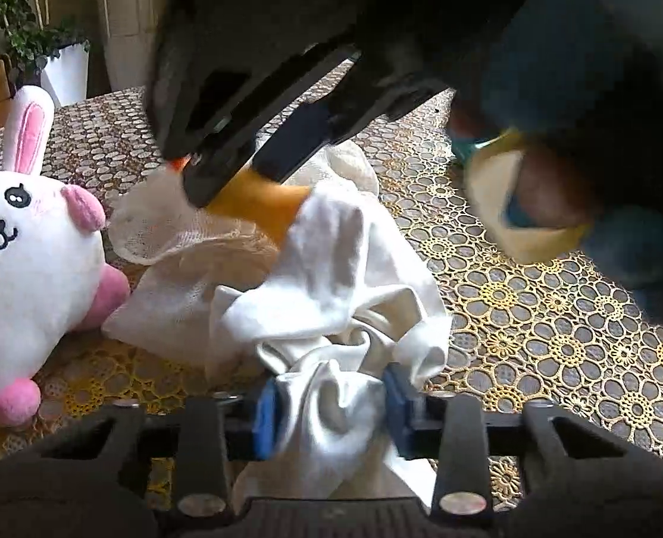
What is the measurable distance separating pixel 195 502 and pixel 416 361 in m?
0.088

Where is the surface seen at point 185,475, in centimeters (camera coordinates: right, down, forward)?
(-2.5, 3.6, 6.8)

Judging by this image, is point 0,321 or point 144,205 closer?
point 0,321

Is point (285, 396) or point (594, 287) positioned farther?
point (594, 287)

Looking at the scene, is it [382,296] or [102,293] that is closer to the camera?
[382,296]

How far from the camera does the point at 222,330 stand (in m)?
0.133

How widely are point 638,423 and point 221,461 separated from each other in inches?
6.83

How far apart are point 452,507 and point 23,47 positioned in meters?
1.590

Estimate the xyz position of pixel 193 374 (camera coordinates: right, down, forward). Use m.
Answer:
(-0.055, 0.042, 0.169)

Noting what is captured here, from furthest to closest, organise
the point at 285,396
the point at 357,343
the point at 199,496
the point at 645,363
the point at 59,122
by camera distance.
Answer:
the point at 59,122 → the point at 645,363 → the point at 357,343 → the point at 285,396 → the point at 199,496

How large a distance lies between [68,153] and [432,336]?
35.7cm

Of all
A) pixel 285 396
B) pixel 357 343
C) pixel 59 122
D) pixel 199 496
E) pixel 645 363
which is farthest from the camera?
pixel 59 122

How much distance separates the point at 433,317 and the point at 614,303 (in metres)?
0.135

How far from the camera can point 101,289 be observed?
17.5 cm

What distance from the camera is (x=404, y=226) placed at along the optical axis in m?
0.256

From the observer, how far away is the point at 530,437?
3.12 inches

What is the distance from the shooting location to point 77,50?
121.7cm

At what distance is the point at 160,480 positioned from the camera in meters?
0.134

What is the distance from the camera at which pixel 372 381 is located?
13.0 cm

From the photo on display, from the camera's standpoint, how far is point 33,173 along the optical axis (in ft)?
0.515

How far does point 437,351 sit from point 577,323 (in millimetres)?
108

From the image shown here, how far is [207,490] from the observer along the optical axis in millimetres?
64

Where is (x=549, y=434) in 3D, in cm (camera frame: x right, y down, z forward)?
(4.2, 3.2, 7.5)
